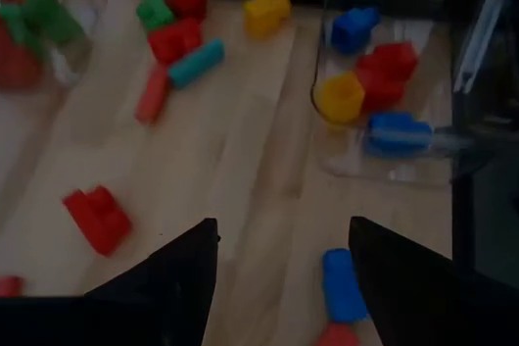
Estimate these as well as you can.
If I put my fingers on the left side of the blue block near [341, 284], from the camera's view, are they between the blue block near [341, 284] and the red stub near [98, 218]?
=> Yes.
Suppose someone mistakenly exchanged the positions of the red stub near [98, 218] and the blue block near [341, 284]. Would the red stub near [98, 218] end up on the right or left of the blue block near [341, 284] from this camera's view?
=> Right.
